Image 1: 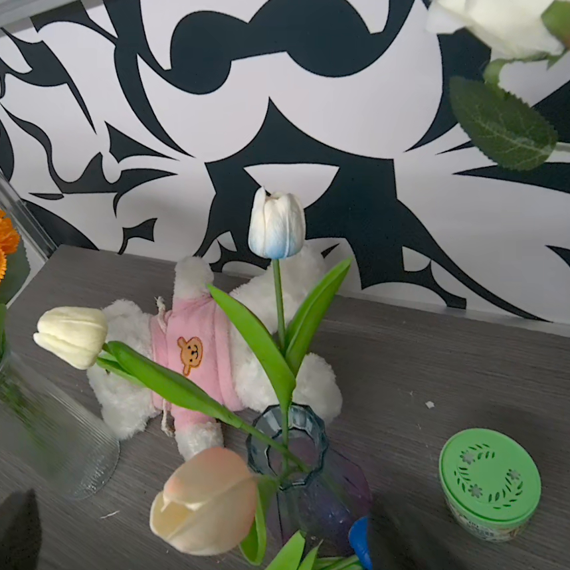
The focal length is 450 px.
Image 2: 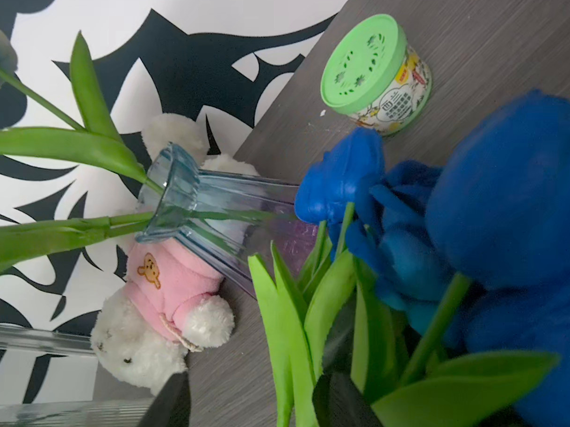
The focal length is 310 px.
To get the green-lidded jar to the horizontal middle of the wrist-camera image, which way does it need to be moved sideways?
left
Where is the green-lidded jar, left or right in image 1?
right
